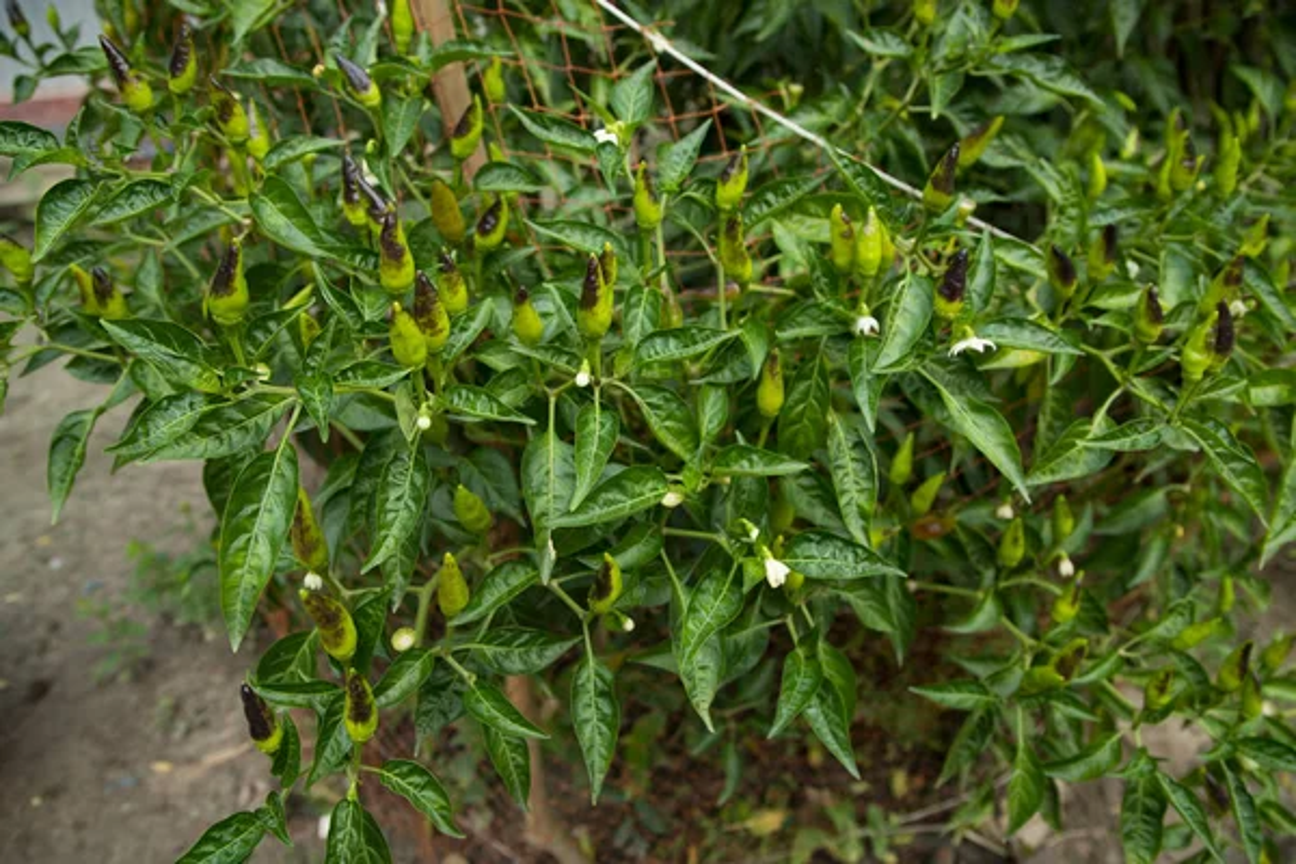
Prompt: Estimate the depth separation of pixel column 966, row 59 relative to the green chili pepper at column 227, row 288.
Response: 7.0 inches

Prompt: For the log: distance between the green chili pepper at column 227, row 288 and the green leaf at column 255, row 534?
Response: 3.4 inches

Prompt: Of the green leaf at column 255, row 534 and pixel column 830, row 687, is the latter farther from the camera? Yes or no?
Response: Yes

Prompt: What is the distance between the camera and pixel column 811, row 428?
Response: 23.6 inches

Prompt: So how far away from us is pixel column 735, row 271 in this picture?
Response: 23.5 inches

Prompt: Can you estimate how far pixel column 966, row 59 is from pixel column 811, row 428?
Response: 8.8 inches

